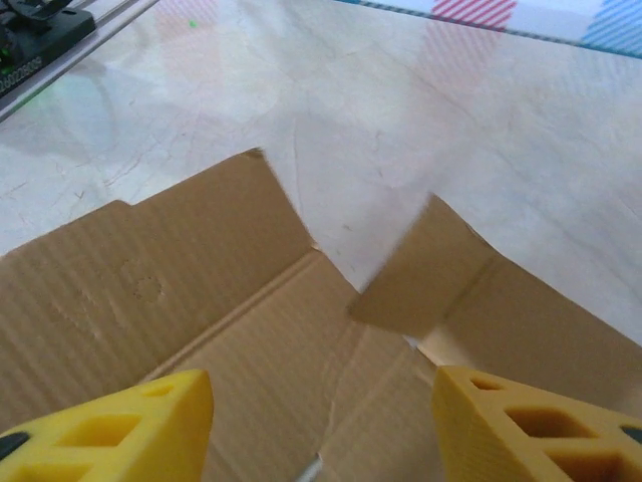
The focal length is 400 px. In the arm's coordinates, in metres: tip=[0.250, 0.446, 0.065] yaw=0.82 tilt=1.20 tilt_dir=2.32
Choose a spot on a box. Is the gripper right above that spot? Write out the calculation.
Box: at (355, 401)
Spot straight below the gripper: (297, 449)
Gap right in the picture ~ 0.020 m
Gap up in the picture ~ 0.018 m
Picture right, in the arm's axes = (cos(yaw), sin(yaw)) = (cos(0.82), sin(0.82)) = (0.682, 0.731)
Picture up, in the arm's axes = (-sin(yaw), cos(yaw)) = (-0.731, 0.682)
Move = gap right * picture right + gap up * picture up = 0.020 * (0.682, 0.731) + 0.018 * (-0.731, 0.682) = (0.000, 0.027) m
Goal = tip + move = (0.250, 0.446) + (0.000, 0.027) = (0.250, 0.473) m
Distance to move = sqrt(0.000**2 + 0.027**2) = 0.027 m
Lined up (within 0.02 m)? 0.027 >= 0.02, so no
